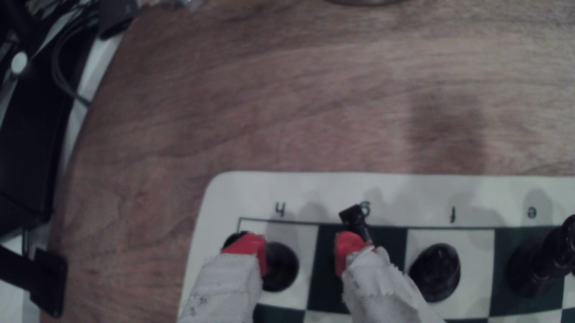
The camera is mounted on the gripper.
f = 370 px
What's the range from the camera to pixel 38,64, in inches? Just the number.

14.4

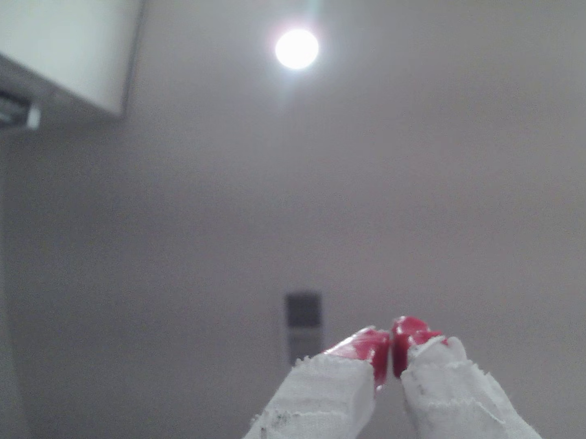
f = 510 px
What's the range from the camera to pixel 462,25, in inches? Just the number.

38.3

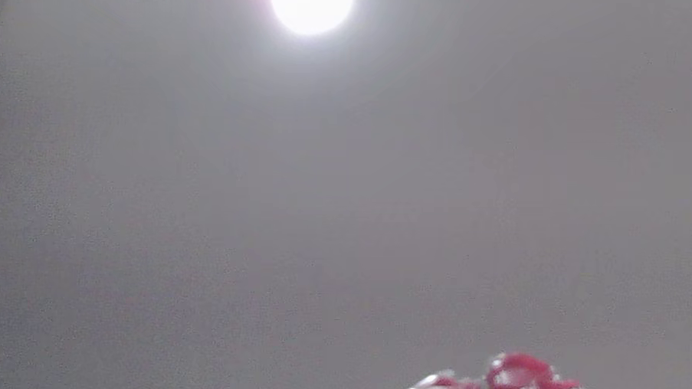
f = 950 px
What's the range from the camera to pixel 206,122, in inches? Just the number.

39.9

